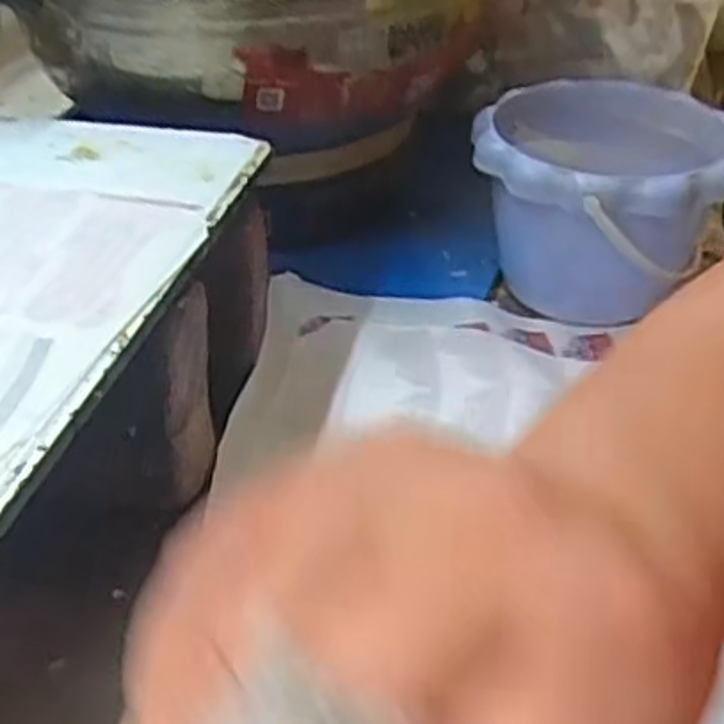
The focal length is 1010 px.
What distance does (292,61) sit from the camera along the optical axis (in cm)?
56.3

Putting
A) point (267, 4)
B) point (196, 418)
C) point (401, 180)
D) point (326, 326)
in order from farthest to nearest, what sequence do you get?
1. point (401, 180)
2. point (326, 326)
3. point (267, 4)
4. point (196, 418)

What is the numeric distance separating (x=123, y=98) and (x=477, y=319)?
254 millimetres

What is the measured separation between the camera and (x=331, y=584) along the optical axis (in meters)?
0.144

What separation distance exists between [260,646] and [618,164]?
587 millimetres

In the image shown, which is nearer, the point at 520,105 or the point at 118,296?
the point at 118,296

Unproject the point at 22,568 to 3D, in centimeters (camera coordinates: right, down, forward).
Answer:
(-15.4, 9.4, 45.2)

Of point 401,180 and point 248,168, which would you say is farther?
point 401,180

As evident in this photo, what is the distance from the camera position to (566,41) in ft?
2.753

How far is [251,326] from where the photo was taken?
52.6 centimetres

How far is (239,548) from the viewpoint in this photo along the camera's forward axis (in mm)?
162

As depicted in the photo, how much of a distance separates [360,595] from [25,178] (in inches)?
16.90

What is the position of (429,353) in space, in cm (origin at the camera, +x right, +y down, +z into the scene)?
(3.9, -0.5, 58.9)

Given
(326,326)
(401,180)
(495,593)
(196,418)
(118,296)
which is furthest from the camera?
(401,180)

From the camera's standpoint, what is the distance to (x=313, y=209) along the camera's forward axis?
2.265ft

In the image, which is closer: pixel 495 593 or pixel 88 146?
pixel 495 593

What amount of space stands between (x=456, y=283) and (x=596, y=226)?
0.457 ft

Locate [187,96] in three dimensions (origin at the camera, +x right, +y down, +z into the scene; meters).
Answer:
(-0.101, -0.154, 0.581)

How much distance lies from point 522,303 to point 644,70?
292 mm

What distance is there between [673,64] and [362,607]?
771 millimetres

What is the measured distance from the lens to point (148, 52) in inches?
22.06

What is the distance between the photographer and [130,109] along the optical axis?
0.610 m

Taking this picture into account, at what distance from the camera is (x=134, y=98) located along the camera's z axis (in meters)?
0.598
